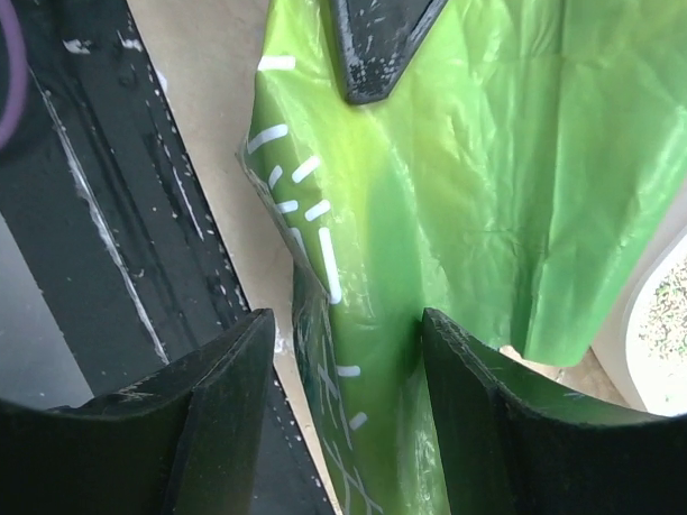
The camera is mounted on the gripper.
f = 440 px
the surface at [219, 218] / the surface at [54, 370] distance ... 14.0 centimetres
direct distance the surface at [205, 422]–the surface at [651, 128] ... 13.1 centimetres
true distance the surface at [514, 113] to the surface at [527, 292] ... 5.9 centimetres
